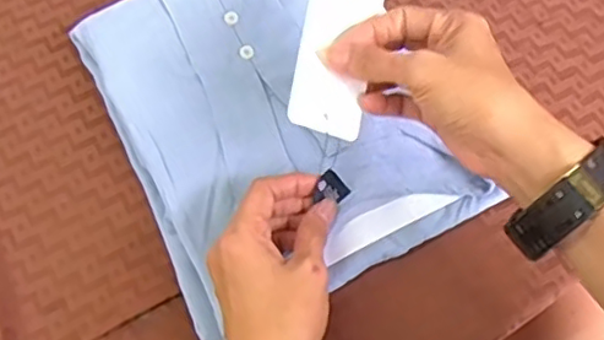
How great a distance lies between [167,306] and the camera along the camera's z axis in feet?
1.58

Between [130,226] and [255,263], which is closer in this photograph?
[255,263]

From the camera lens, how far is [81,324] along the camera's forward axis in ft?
1.57

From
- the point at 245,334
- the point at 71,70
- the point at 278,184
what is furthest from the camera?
the point at 71,70

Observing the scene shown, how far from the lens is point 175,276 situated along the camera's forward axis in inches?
19.15

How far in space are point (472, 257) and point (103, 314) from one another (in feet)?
0.82

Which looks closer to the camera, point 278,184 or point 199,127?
point 278,184

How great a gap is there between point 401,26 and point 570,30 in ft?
0.69

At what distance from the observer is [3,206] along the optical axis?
1.707 ft

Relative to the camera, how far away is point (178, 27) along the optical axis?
0.53m

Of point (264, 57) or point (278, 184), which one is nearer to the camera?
point (278, 184)

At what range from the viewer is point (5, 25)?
0.59m

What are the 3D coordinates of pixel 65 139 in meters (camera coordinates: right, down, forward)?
(-0.176, -0.023, 0.545)

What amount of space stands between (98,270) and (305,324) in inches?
6.74

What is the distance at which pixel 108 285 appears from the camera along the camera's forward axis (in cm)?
49.2

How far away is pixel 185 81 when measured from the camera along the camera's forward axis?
512 mm

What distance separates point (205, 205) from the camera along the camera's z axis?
487 mm

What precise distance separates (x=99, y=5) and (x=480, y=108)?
36.7 cm

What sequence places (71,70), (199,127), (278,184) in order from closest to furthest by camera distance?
(278,184) → (199,127) → (71,70)

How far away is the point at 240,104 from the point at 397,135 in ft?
0.37

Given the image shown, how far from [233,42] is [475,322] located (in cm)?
26.2

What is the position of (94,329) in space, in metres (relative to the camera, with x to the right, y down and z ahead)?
(-0.135, 0.104, 0.477)

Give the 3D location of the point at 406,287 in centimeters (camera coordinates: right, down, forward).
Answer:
(7.0, 7.9, 47.4)
